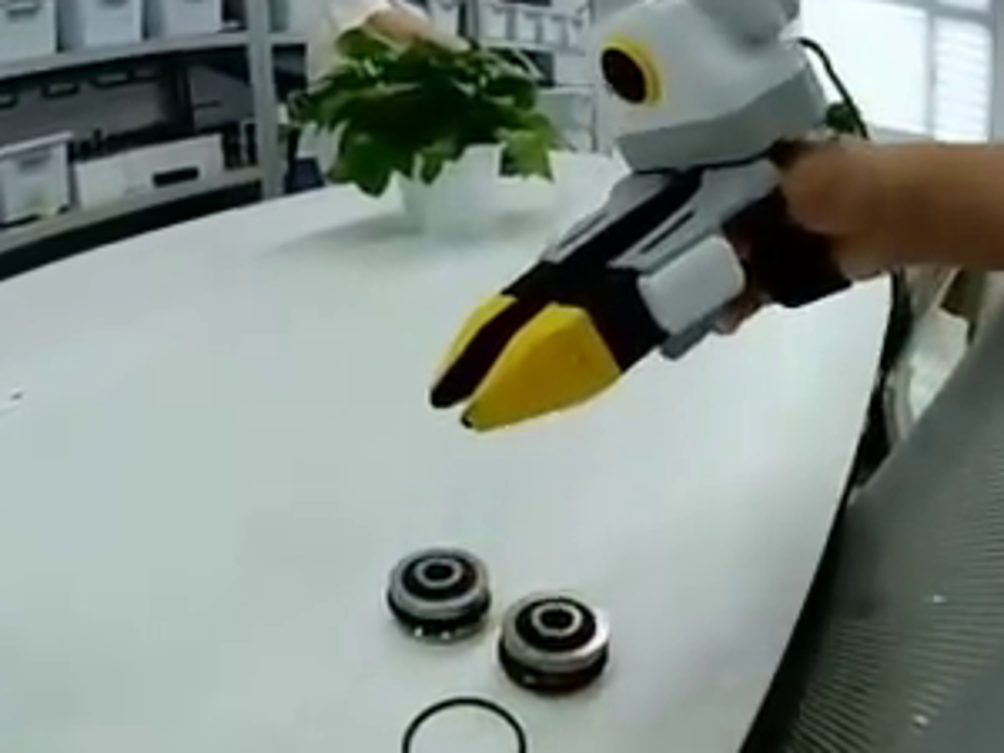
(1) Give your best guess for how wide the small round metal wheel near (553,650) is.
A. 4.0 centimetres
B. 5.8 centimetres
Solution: A
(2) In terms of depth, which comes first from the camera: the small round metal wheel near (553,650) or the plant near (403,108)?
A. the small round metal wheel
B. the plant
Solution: A
